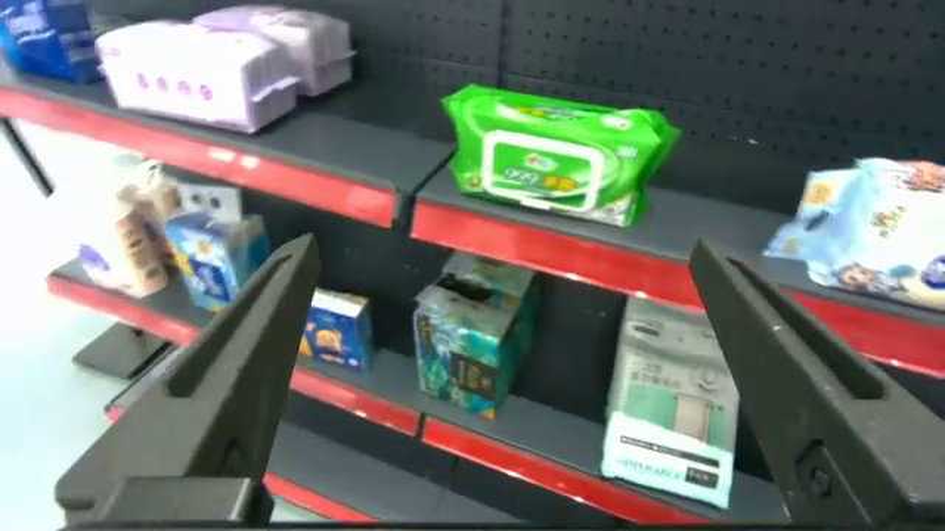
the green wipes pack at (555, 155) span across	10.5 cm
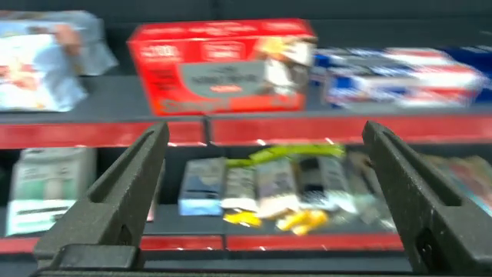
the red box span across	12.8 cm
